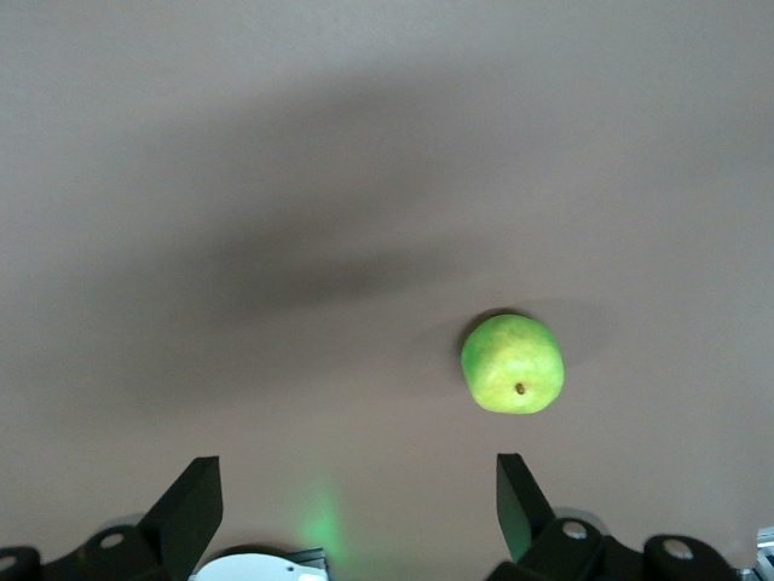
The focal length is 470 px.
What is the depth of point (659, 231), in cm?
37.2
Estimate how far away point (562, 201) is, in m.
0.356
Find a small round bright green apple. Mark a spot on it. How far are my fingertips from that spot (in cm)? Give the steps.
Where the fingertips would meet: at (359, 463), depth ≈ 16.4 cm
Small round bright green apple: at (512, 356), depth ≈ 35.3 cm
Ahead = object depth − fingertip depth = 35.3 − 16.4 = 18.9 cm
Right of the fingertips ≈ 10.3 cm
Down from the fingertips ≈ -1.1 cm
Distance = √(ahead² + right² + down²) = √(18.9² + 10.3² + (-1.1)²) = 21.6 cm
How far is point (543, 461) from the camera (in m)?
0.507
